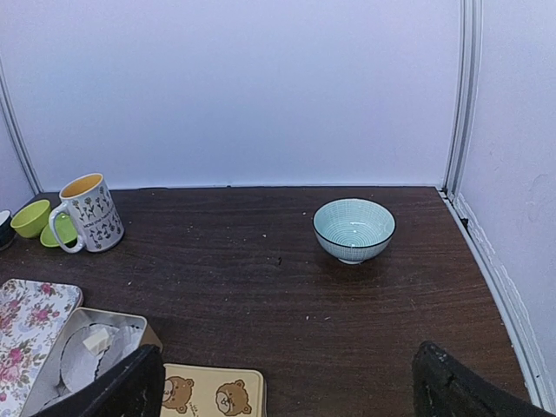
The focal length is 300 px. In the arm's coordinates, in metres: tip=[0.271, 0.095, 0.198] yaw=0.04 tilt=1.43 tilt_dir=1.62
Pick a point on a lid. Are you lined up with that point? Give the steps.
Lid: at (197, 391)
Spot straight below the gripper: below the image
Offset right in the image ≈ -0.102 m
Offset up in the image ≈ 0.062 m
Image right, in the arm's axes = (cos(yaw), sin(yaw)) = (cos(0.04), sin(0.04)) = (0.999, 0.040)
Image up, in the arm's axes = (-sin(yaw), cos(yaw)) = (-0.040, 0.999)
Move = offset right * image right + offset up * image up = -0.102 * (0.999, 0.040) + 0.062 * (-0.040, 0.999) = (-0.104, 0.058) m
Target = tip + move = (0.271, 0.095) + (-0.104, 0.058) = (0.167, 0.153) m
Length of the move = sqrt((-0.104)^2 + 0.058^2) = 0.119 m
Lined up (within 0.02 m)? 0.119 >= 0.02, so no
